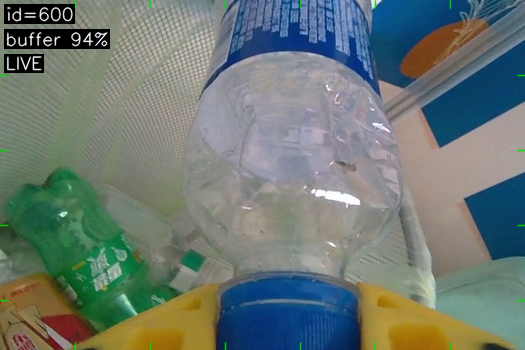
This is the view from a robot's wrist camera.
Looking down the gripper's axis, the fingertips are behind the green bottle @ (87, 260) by 157 millimeters.
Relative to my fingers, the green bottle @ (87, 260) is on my left.
